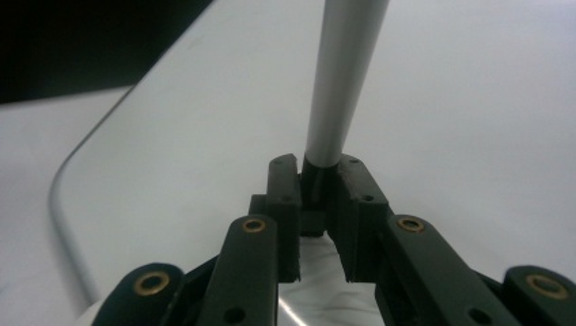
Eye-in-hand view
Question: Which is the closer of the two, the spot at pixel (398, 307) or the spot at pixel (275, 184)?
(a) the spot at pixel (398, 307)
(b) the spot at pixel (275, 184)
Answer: (a) the spot at pixel (398, 307)

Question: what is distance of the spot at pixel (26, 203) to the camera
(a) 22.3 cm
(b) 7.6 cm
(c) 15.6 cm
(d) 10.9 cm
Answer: (a) 22.3 cm

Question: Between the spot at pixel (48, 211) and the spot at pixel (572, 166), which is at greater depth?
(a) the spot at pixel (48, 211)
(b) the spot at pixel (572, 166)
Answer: (a) the spot at pixel (48, 211)

